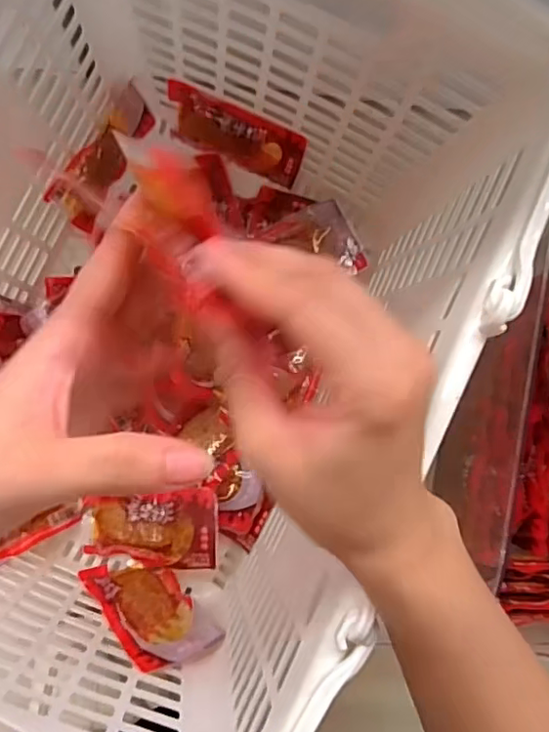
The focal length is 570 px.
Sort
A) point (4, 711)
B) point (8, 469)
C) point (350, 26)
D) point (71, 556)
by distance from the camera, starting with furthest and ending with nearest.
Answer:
point (71, 556) → point (350, 26) → point (4, 711) → point (8, 469)

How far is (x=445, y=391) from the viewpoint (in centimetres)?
26.6

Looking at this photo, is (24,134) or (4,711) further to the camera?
(24,134)

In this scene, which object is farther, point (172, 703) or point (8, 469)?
point (172, 703)

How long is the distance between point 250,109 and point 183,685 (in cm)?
39.4

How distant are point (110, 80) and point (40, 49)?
0.079 m

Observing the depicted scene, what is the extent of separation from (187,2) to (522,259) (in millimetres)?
253

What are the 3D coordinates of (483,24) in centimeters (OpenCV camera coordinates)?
(10.4, -17.1, 28.4)

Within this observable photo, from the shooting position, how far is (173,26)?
14.50 inches

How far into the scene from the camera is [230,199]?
0.468 m

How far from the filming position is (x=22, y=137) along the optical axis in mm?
360

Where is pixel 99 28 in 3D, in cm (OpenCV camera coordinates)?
(-11.7, -22.5, 37.8)

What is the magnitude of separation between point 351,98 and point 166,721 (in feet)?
1.292

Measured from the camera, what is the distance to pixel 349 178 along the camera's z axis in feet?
1.453

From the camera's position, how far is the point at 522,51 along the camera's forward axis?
11.05 inches

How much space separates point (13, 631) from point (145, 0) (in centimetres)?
39.5

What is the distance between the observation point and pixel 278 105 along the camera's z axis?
40.3cm

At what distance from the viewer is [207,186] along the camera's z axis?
1.505 ft

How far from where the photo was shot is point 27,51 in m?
0.329

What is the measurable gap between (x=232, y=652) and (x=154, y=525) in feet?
0.357

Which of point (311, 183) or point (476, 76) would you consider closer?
point (476, 76)

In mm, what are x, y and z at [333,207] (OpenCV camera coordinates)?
(49, -130, 466)

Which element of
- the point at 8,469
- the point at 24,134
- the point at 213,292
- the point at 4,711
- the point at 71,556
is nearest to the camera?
the point at 8,469
